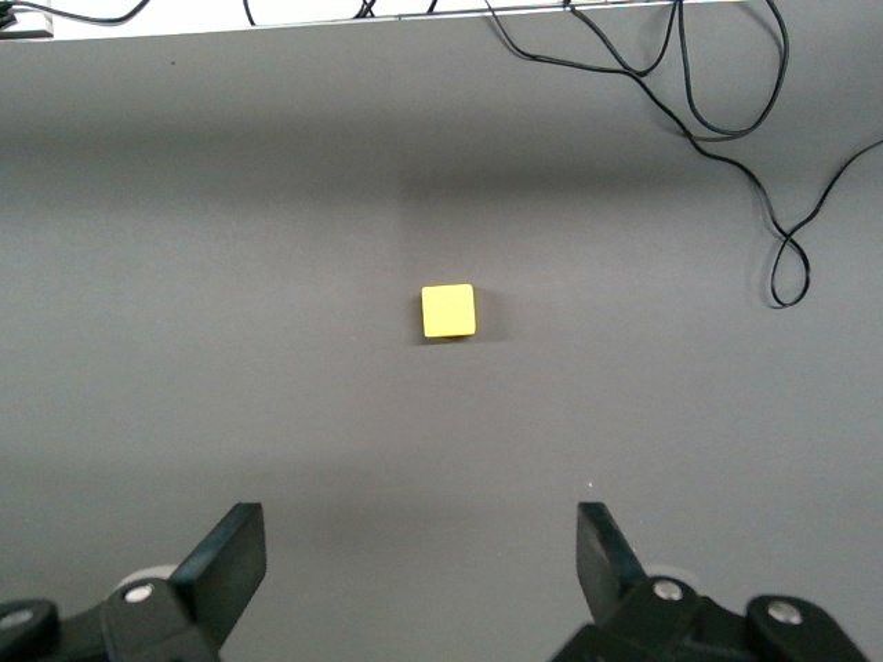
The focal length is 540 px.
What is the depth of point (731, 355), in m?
0.555
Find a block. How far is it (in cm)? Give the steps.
Location: (449, 311)
Endpoints: (422, 313), (477, 310)
Size in pixels = √((477 − 422)² + (313 − 310)²) = 55 px
Physical size ≈ 5.4 cm
Distance = focal length × physical size / size in pixels = 540 × 5.4 / 55 = 53.0 cm
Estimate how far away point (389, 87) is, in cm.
56.8
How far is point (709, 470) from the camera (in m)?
0.560
